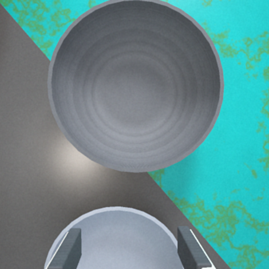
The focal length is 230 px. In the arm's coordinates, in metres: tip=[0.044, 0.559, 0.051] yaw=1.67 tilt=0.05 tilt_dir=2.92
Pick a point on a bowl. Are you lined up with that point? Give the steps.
Bowl: at (123, 244)
Spot straight below the gripper: (127, 209)
Offset right in the image ≈ -0.004 m
Offset up in the image ≈ -0.039 m
Image right, in the arm's axes = (cos(yaw), sin(yaw)) = (cos(1.67), sin(1.67)) = (-0.099, 0.995)
Image up, in the arm's axes = (-sin(yaw), cos(yaw)) = (-0.995, -0.099)
Move = offset right × image right + offset up × image up = -0.004 × (-0.099, 0.995) + (-0.039) × (-0.995, -0.099) = (0.039, 0.000) m
Goal = tip + move = (0.044, 0.559) + (0.039, 0.000) = (0.083, 0.559) m
Distance to move = √(0.039² + 0.000²) = 0.039 m
Lined up (within 0.02 m)? 0.039 ≥ 0.02, so no
